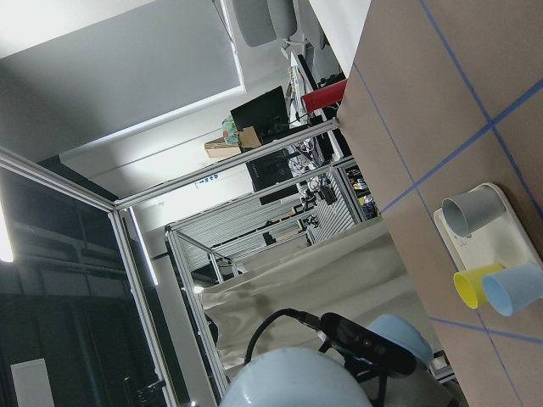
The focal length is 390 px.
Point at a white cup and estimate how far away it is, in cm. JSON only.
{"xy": [468, 211], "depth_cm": 68.4}
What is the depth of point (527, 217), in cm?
65.7
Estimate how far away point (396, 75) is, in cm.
91.3
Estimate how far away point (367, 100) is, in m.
1.141
